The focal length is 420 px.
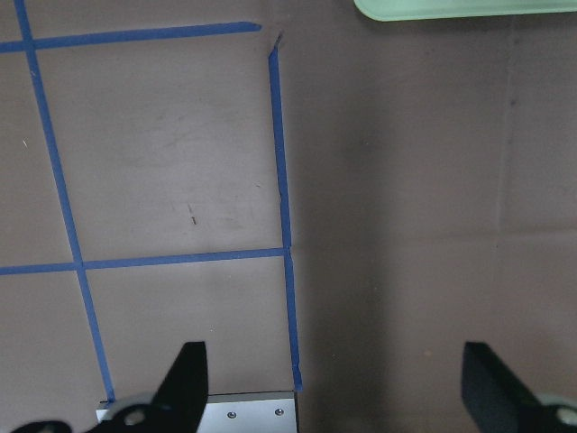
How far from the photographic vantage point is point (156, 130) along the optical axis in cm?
43.2

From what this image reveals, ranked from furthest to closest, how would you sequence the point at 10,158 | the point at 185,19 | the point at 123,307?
the point at 123,307 > the point at 10,158 > the point at 185,19

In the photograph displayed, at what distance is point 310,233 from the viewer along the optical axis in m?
0.467

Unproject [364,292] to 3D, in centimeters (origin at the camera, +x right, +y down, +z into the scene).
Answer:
(8.6, 8.7, 48.8)

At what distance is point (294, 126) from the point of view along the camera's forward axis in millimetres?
434

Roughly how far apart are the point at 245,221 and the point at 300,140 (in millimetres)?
107

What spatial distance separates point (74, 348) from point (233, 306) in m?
0.202

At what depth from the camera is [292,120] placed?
1.418ft

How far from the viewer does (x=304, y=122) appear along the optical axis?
43.3 cm

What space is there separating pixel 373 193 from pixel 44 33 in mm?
367

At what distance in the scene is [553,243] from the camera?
47.4 cm

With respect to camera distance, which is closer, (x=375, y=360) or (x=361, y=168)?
(x=361, y=168)

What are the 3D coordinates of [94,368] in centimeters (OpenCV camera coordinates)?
(-24.1, 18.4, 51.1)

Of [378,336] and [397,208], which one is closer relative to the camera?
[397,208]

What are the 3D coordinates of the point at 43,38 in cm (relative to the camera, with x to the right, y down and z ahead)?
(-24.1, -17.5, 40.6)

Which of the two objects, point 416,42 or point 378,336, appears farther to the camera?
point 378,336

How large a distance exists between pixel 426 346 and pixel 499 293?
10.6 centimetres

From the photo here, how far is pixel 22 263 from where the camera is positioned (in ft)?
1.546

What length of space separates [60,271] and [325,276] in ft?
0.986

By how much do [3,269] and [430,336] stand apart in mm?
503

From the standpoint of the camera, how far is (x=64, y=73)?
16.36 inches

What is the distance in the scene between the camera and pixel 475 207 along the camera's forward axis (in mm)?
461

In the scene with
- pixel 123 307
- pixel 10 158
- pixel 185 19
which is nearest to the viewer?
pixel 185 19
